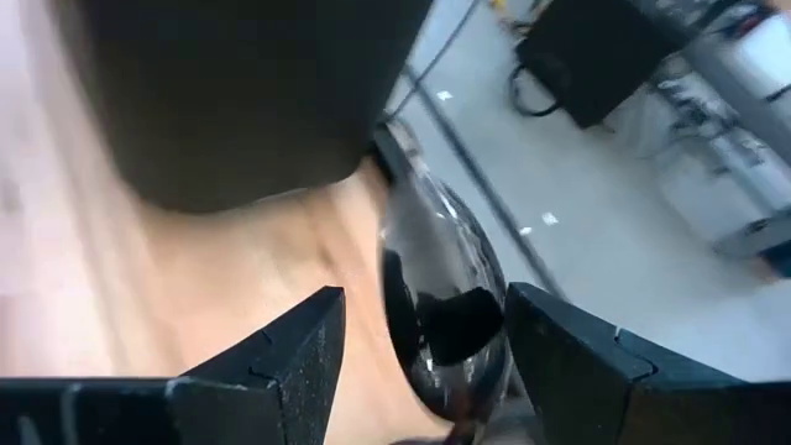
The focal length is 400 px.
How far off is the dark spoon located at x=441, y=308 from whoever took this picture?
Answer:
around 10 centimetres
